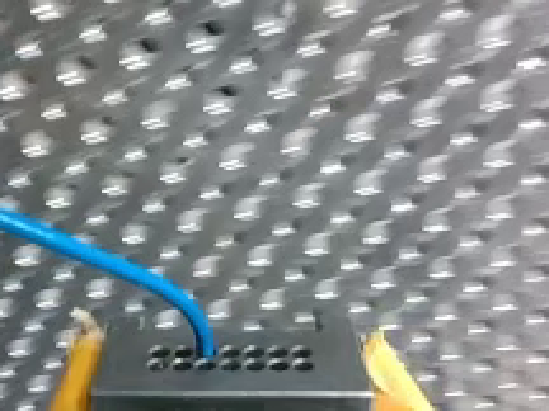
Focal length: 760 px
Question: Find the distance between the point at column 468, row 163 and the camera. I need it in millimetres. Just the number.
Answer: 248

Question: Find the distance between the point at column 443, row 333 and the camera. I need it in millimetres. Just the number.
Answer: 286

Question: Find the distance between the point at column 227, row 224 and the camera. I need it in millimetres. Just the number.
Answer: 259

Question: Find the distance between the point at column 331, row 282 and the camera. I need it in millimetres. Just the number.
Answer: 275

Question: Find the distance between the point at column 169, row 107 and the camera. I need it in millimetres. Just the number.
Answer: 235

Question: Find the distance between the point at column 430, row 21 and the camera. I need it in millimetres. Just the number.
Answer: 224

